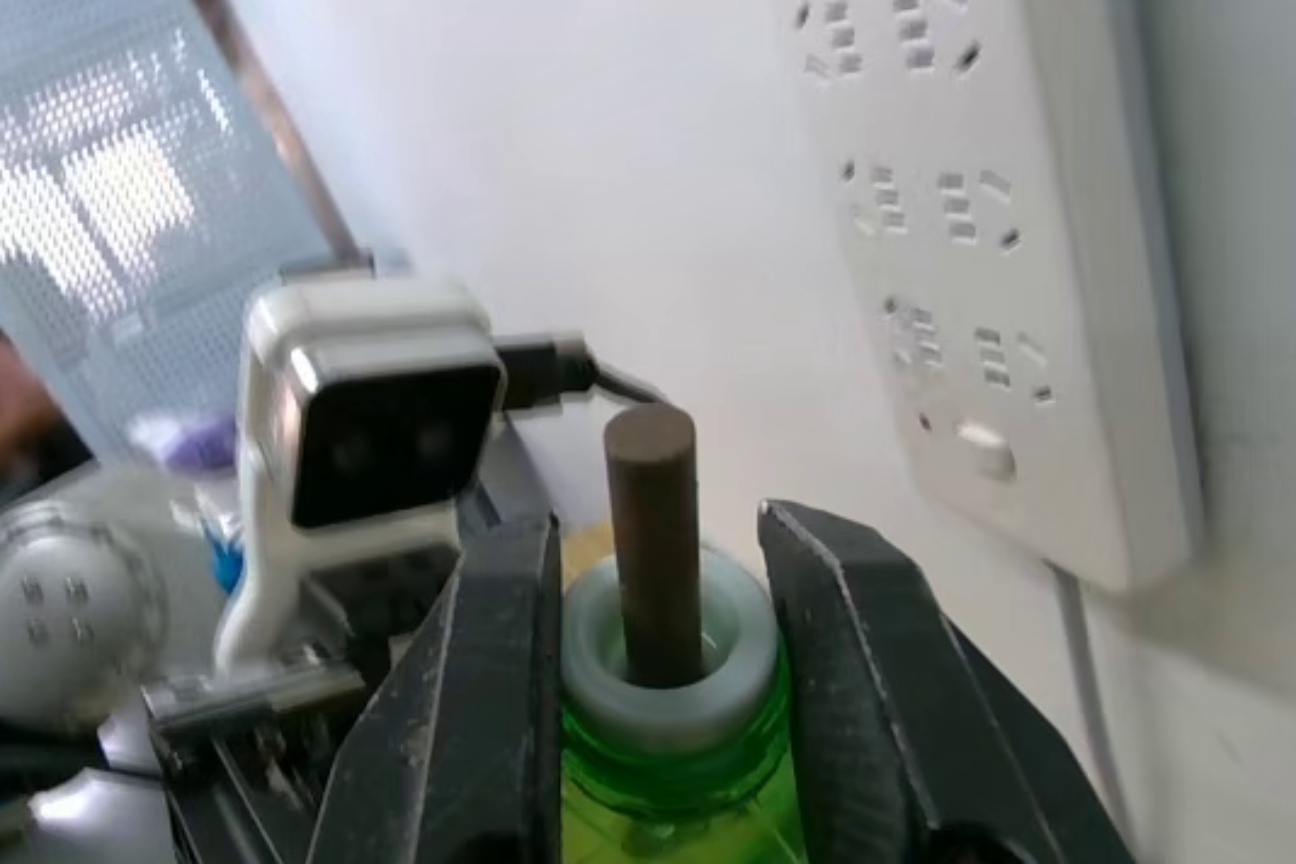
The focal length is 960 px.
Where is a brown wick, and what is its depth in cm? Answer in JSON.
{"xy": [649, 508], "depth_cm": 7.8}
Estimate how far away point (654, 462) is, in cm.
7.6
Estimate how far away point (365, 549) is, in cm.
19.6
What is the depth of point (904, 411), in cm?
27.8
